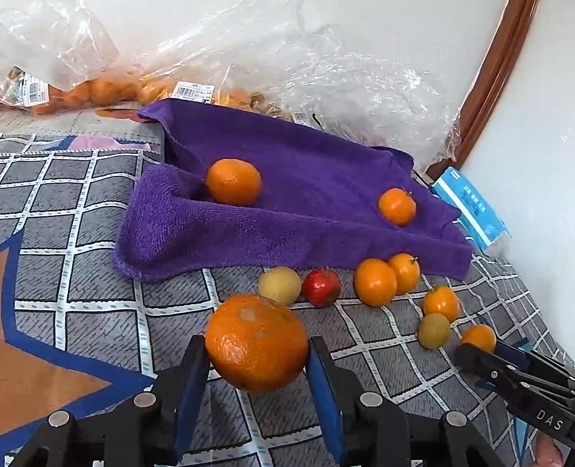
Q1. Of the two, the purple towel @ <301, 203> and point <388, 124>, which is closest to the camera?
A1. purple towel @ <301, 203>

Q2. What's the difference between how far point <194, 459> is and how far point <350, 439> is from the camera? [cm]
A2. 2.3

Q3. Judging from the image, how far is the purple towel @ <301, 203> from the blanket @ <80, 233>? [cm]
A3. 18.3

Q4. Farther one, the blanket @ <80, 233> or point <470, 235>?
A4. point <470, 235>

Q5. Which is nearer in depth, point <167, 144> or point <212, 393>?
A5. point <212, 393>

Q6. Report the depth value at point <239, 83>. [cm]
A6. 37.9

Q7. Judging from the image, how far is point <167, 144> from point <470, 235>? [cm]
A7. 43.7

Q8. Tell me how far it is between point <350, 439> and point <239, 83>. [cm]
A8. 42.4

